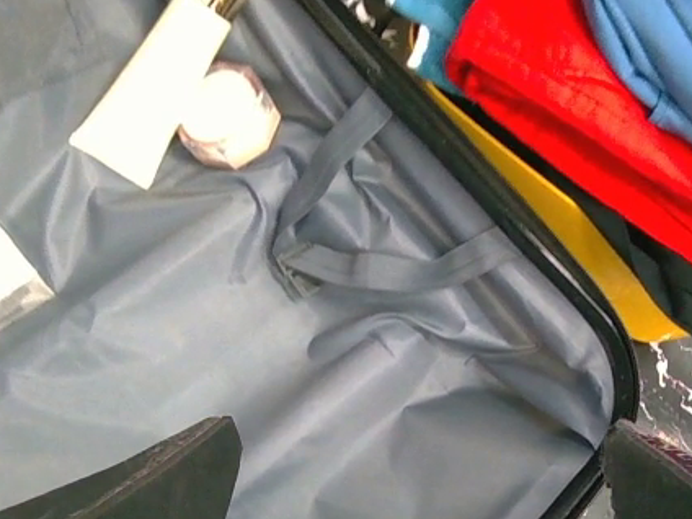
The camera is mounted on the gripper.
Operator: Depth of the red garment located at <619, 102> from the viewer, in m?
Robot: Close to 0.332 meters.
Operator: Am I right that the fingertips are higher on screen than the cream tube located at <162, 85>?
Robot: No.
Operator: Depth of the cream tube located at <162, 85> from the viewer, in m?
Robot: Close to 0.398 meters.
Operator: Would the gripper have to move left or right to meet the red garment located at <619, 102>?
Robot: Should be right.
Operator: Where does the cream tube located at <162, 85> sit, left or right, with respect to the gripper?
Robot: From what I can see, left.
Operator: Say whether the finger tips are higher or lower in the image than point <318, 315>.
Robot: In the image, the finger tips appear lower than point <318, 315>.
